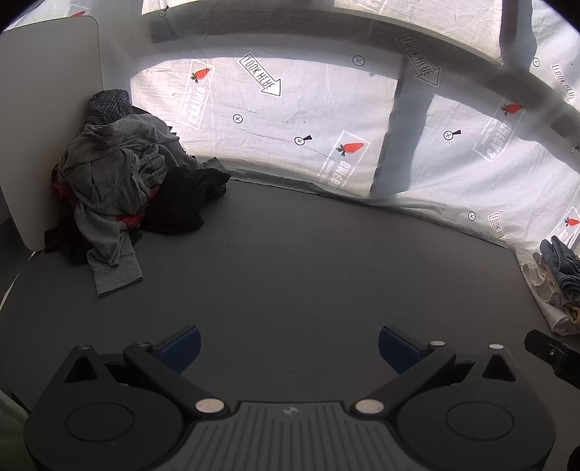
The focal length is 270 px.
**Question:** I need to know if the point at x=376, y=180 is closer than 100 centimeters to the camera.
**Answer:** yes

**Question:** How much distance separates the camera from the point at x=401, y=391?
**Answer:** Close to 6.6 centimeters.

**Question:** What distance is there between the point at x=101, y=153 and the point at x=506, y=315?
**Answer:** Around 96.0 centimeters.

**Question:** hey which is further back, the point at x=162, y=193 or the point at x=101, y=153
**Answer:** The point at x=162, y=193 is farther.

**Question:** Which one's further back, the point at x=235, y=277 or the point at x=295, y=240?
**Answer:** the point at x=295, y=240

